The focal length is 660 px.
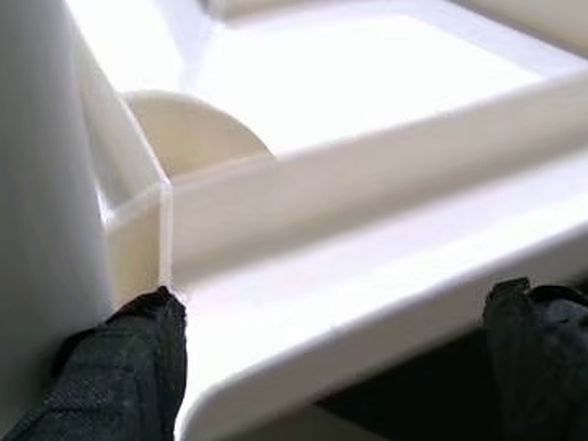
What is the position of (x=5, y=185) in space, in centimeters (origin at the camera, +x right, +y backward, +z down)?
(-3.0, -6.8, -0.4)

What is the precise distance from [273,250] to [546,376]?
88mm

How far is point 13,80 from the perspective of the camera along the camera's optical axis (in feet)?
0.208

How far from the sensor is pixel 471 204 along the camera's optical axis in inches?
7.13

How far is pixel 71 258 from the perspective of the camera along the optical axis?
0.080m

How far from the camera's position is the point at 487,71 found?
224 millimetres

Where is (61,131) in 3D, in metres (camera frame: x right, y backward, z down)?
(-0.025, -0.071, -0.010)

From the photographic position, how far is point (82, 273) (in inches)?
3.29

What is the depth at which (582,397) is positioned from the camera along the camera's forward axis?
0.073 m

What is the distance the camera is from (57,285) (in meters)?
0.080

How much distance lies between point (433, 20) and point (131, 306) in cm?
19.3

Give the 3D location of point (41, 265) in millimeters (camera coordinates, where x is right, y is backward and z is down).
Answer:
(-30, -76, 5)

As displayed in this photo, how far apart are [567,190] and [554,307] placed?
0.378 ft

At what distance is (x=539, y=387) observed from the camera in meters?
0.083

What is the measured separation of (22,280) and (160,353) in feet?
0.060

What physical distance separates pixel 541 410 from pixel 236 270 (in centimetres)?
8.6

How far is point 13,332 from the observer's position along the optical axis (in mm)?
78

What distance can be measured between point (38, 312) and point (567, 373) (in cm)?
6.3
